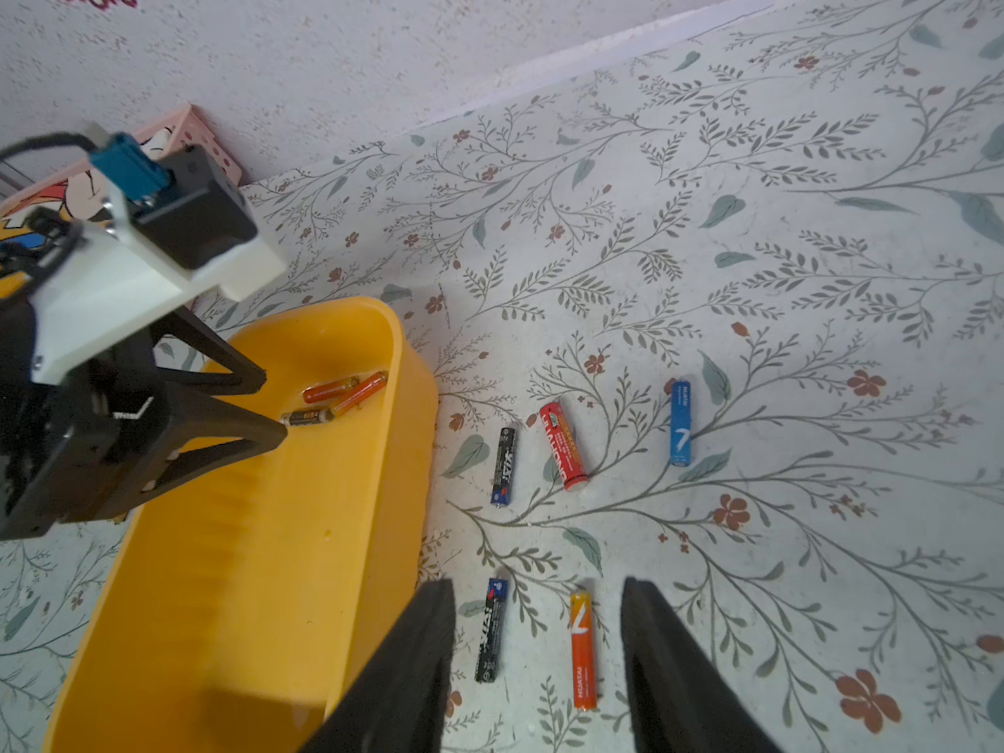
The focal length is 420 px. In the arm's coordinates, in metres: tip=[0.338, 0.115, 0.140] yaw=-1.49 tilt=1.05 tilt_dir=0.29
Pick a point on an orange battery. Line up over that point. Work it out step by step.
Orange battery: at (581, 601)
Spot straight below the gripper: (630, 627)
Gap right in the picture ≈ -0.021 m
Gap up in the picture ≈ 0.010 m
Picture right, in the arm's axes = (cos(yaw), sin(yaw)) = (cos(-1.49), sin(-1.49)) = (0.081, -0.997)
Picture up, in the arm's axes = (-sin(yaw), cos(yaw)) = (0.997, 0.081)
Move = gap right * picture right + gap up * picture up = -0.021 * (0.081, -0.997) + 0.010 * (0.997, 0.081) = (0.008, 0.022) m
Target = tip + move = (0.338, 0.115) + (0.008, 0.022) = (0.346, 0.137) m
Distance to move = sqrt(0.008^2 + 0.022^2) = 0.023 m
Already lined up (within 0.02 m)? 0.023 >= 0.02, so no
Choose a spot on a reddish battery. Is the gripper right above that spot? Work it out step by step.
Reddish battery: at (555, 422)
Spot straight below the gripper: (630, 627)
Gap right in the picture ≈ -0.029 m
Gap up in the picture ≈ 0.095 m
Picture right, in the arm's axes = (cos(yaw), sin(yaw)) = (cos(-1.49), sin(-1.49)) = (0.081, -0.997)
Picture up, in the arm's axes = (-sin(yaw), cos(yaw)) = (0.997, 0.081)
Move = gap right * picture right + gap up * picture up = -0.029 * (0.081, -0.997) + 0.095 * (0.997, 0.081) = (0.092, 0.037) m
Target = tip + move = (0.338, 0.115) + (0.092, 0.037) = (0.430, 0.152) m
Distance to move = sqrt(0.092^2 + 0.037^2) = 0.099 m
Lined up (within 0.02 m)? 0.099 >= 0.02, so no
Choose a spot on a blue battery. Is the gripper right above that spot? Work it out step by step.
Blue battery: at (682, 393)
Spot straight below the gripper: (630, 627)
Gap right in the picture ≈ 0.040 m
Gap up in the picture ≈ 0.102 m
Picture right, in the arm's axes = (cos(yaw), sin(yaw)) = (cos(-1.49), sin(-1.49)) = (0.081, -0.997)
Picture up, in the arm's axes = (-sin(yaw), cos(yaw)) = (0.997, 0.081)
Move = gap right * picture right + gap up * picture up = 0.040 * (0.081, -0.997) + 0.102 * (0.997, 0.081) = (0.105, -0.032) m
Target = tip + move = (0.338, 0.115) + (0.105, -0.032) = (0.443, 0.083) m
Distance to move = sqrt(0.105^2 + (-0.032)^2) = 0.110 m
Lined up (within 0.02 m)? 0.110 >= 0.02, so no
